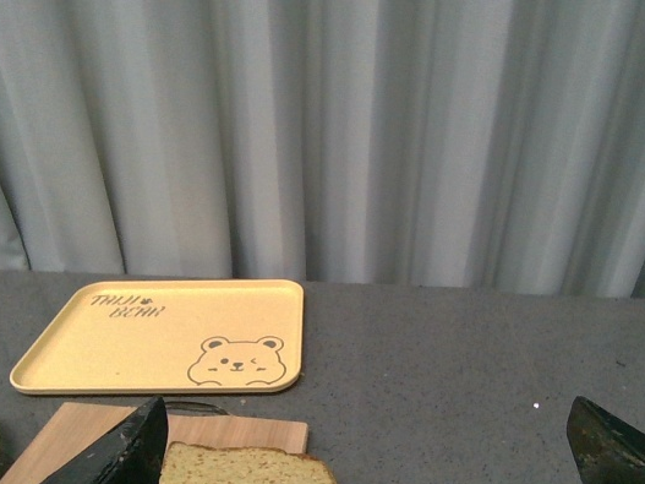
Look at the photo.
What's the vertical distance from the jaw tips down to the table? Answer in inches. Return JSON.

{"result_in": 10.5}

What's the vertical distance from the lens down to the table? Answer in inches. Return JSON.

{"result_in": 13.3}

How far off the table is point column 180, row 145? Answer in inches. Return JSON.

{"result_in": 7.9}

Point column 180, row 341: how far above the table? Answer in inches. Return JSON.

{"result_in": 0.0}

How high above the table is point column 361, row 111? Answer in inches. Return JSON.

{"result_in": 9.4}

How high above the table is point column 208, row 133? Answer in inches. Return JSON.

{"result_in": 8.4}

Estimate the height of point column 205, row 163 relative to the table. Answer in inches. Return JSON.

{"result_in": 6.8}

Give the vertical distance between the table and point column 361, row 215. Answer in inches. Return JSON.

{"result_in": 4.0}

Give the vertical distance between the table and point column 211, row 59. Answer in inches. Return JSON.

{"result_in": 11.8}

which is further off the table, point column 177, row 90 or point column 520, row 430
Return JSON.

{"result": "point column 177, row 90"}

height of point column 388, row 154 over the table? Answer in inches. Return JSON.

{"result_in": 7.2}

